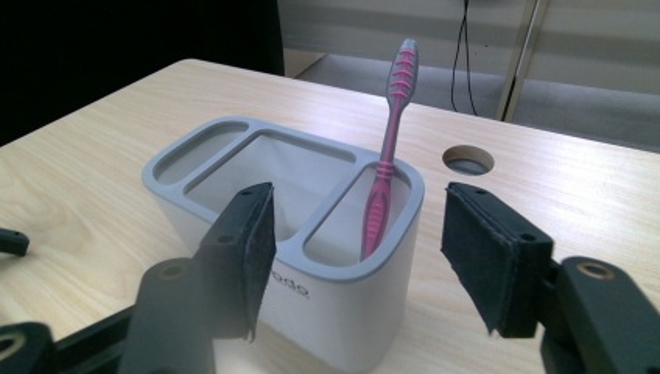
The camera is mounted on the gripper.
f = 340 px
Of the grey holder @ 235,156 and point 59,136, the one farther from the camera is point 59,136.
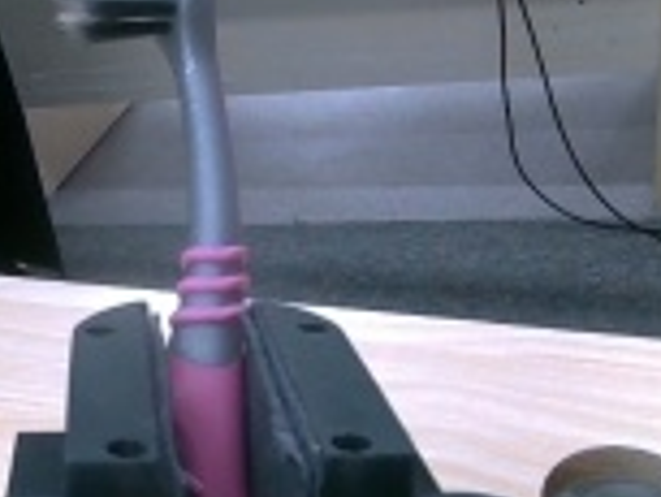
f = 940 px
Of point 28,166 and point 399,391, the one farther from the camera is point 28,166.
